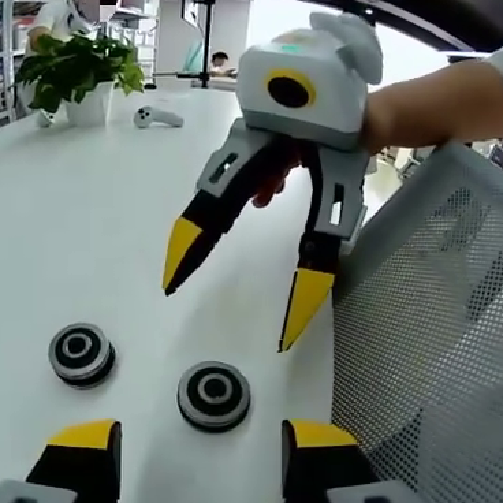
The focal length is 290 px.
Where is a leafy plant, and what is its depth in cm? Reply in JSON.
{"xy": [67, 69], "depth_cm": 48.1}
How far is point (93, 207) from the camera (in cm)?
32.5
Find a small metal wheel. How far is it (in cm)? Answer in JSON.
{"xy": [212, 388], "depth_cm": 15.9}
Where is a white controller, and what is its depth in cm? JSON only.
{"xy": [145, 115], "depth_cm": 60.3}
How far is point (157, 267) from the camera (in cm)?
25.5
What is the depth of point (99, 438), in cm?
9.0
